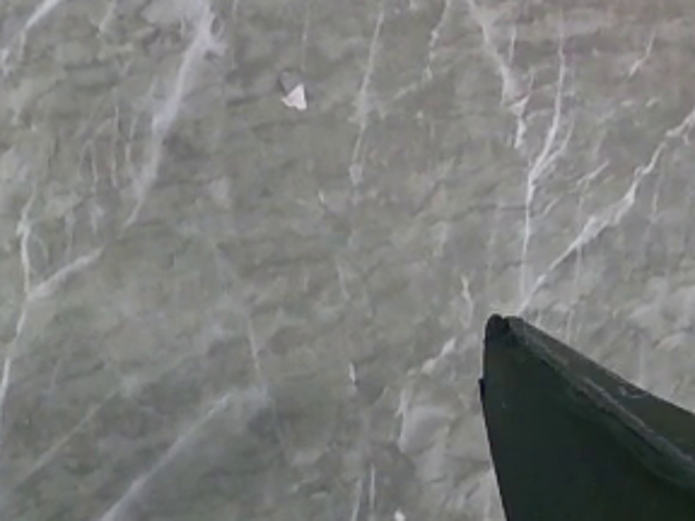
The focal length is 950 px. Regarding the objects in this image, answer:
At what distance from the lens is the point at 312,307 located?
347mm

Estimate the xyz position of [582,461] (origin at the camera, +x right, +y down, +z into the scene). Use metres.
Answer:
(0.026, 0.022, 0.110)

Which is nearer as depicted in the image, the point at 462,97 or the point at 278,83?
the point at 278,83

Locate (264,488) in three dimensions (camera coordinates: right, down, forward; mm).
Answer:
(-30, 80, 333)

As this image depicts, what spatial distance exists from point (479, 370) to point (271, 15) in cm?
15.6

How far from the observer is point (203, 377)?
0.328m

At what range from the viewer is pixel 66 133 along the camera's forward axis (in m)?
0.316

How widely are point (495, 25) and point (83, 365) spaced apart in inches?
8.40

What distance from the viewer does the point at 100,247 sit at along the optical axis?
0.317 metres

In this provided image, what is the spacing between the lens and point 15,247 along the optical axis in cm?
30.6

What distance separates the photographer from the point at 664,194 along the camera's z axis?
0.416 m

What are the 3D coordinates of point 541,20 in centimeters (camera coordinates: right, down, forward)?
(8.0, -10.0, 39.9)

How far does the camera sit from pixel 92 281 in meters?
0.315

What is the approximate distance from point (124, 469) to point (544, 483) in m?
0.218

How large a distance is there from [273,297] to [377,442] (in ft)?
0.216

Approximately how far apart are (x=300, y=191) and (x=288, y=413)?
0.264 feet

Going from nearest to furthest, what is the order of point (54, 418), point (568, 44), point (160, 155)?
point (54, 418), point (160, 155), point (568, 44)

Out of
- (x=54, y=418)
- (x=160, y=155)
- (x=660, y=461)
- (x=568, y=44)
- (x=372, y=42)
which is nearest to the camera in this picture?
(x=660, y=461)

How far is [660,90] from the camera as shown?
421mm

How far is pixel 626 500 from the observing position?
0.100 meters

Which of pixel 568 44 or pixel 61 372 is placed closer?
pixel 61 372

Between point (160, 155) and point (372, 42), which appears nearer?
point (160, 155)

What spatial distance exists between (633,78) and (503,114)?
69 millimetres
